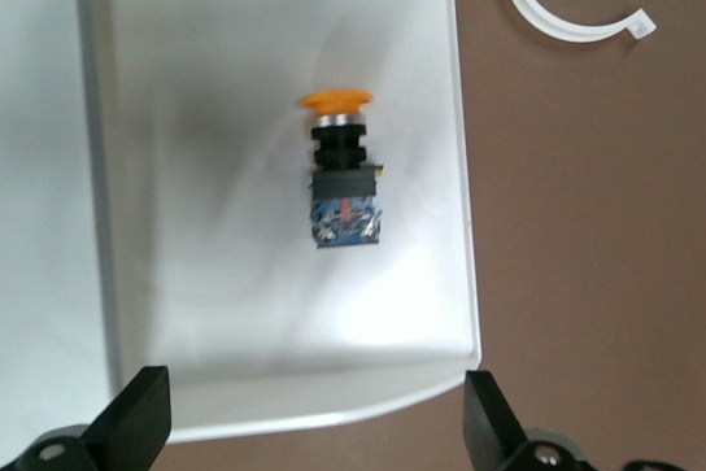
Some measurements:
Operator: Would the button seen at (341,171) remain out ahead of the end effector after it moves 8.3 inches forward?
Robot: no
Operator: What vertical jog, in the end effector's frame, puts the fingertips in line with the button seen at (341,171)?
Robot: up: 2.5 inches
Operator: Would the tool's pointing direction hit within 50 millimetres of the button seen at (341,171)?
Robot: no
